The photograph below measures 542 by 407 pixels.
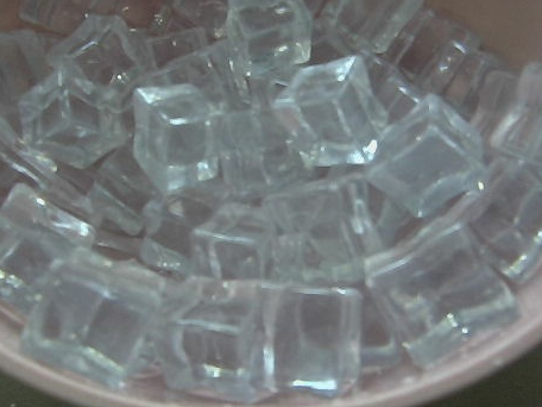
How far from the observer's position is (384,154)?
0.490ft

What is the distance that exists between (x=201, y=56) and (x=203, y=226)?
0.058 meters

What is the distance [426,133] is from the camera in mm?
139

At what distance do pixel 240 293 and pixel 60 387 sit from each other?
47mm

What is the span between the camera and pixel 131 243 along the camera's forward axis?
0.564ft

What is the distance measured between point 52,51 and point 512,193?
143 millimetres

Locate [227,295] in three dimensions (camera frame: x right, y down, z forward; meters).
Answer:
(-0.010, 0.022, 0.131)

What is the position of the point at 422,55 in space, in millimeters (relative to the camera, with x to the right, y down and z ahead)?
(52, -51, 192)

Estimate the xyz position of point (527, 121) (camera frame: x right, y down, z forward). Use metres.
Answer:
(0.064, -0.021, 0.141)

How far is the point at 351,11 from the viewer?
19.0cm

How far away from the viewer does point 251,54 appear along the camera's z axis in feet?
0.567

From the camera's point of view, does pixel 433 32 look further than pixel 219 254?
Yes

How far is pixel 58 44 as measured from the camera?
17.8cm

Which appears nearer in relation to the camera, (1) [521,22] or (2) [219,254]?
(2) [219,254]

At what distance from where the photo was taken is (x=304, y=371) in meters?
0.117

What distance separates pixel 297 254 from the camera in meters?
0.143

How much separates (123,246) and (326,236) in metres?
0.065

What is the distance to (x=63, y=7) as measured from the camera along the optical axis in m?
0.184

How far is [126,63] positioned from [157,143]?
1.59 inches

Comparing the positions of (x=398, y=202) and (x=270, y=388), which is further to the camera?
(x=398, y=202)

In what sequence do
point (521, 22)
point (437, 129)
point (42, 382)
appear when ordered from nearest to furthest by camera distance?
point (42, 382) → point (437, 129) → point (521, 22)

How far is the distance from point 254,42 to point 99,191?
0.221 ft

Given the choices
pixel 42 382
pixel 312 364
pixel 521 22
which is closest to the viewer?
pixel 42 382
